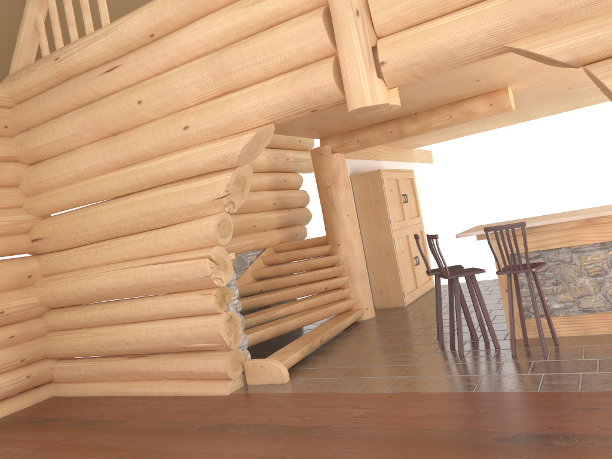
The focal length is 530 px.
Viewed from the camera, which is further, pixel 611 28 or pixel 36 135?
pixel 36 135

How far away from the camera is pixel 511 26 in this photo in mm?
4112

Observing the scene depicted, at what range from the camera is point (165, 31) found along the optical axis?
5.99 metres

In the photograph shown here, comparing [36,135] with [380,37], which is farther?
[36,135]

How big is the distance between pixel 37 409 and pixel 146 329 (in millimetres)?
1871

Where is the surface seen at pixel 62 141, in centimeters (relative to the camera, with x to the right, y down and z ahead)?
(-314, -113, 684)

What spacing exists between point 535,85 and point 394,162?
4268mm

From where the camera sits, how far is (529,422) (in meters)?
3.74

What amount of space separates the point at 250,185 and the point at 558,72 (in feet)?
14.2

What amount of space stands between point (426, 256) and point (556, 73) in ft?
14.8

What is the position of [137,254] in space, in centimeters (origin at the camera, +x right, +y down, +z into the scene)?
(-205, 30, 647)

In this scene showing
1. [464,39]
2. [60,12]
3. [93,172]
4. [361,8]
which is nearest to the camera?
[464,39]

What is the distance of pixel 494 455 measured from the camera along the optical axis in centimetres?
337

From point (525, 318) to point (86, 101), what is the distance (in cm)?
588

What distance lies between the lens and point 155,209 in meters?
6.18

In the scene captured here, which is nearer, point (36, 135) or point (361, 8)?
point (361, 8)

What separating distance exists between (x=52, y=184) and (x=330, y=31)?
14.2ft

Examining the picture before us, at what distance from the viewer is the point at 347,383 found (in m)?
5.40

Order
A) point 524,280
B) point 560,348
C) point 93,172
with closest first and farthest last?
1. point 560,348
2. point 524,280
3. point 93,172

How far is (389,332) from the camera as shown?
736 cm

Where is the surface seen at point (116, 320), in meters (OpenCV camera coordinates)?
(-2.37, 1.14, 6.63)

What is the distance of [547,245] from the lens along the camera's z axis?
565 centimetres

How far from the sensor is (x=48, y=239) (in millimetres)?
7235
